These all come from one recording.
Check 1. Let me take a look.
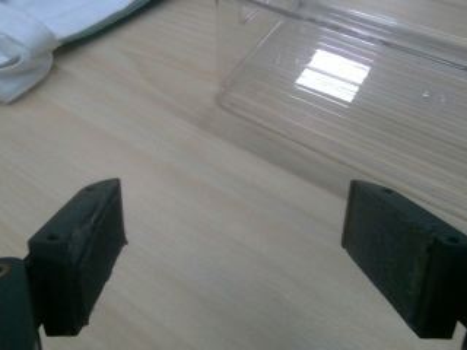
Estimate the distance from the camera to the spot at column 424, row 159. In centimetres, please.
Approx. 19.9 cm
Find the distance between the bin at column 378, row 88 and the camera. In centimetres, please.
Approx. 23.1 cm
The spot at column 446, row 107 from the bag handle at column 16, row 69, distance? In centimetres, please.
Approx. 29.5 cm
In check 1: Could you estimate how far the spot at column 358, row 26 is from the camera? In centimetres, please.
Approx. 27.0 cm
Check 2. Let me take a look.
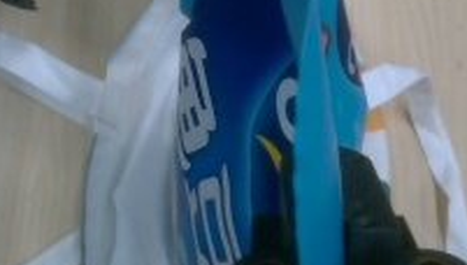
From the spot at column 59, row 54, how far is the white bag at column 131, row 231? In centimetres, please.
Approx. 14.9 cm
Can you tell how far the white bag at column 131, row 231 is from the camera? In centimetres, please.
Approx. 33.5 cm
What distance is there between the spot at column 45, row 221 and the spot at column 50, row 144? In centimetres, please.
Approx. 5.6 cm
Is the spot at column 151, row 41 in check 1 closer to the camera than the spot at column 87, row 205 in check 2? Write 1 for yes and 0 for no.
1
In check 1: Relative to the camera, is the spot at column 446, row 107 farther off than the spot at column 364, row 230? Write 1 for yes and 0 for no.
1
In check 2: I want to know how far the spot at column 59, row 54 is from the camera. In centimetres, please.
Approx. 39.1 cm
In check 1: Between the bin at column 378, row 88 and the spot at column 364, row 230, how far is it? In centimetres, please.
Approx. 17.0 cm
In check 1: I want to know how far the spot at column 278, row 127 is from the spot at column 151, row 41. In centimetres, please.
Approx. 13.3 cm
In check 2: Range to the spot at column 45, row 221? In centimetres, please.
Approx. 37.2 cm
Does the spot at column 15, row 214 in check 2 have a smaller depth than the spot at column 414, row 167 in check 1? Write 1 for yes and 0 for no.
0
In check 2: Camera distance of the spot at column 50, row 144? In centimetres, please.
Approx. 37.9 cm
